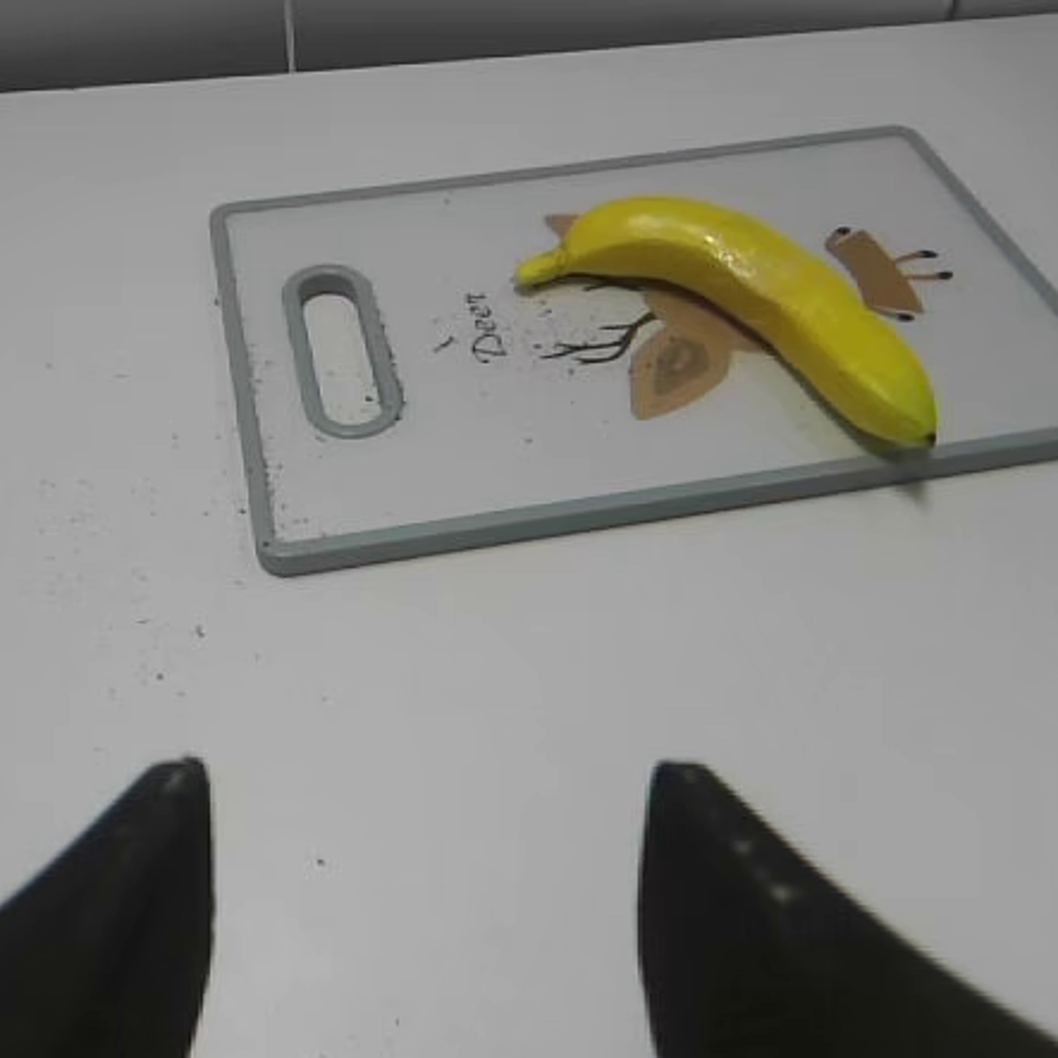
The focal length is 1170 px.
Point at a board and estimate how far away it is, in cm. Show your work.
Position in the image: (497, 416)
Edge pixels: (235, 393), (1044, 279)
Apparent size = sqrt((1044 - 235)^2 + (393 - 279)^2) = 817 px
Real size ≈ 35.9 cm
Depth = focal length * real size / apparent size = 1170 * 35.9 / 817 = 51.4 cm
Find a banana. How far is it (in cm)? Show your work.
Position in the image: (693, 244)
Edge pixels: (573, 224), (928, 377)
Apparent size = sqrt((928 - 573)^2 + (377 - 224)^2) = 387 px
Real size ≈ 16.1 cm
Depth = focal length * real size / apparent size = 1170 * 16.1 / 387 = 48.7 cm
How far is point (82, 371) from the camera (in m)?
0.495
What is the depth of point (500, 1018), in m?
0.326
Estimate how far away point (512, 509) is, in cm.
43.9
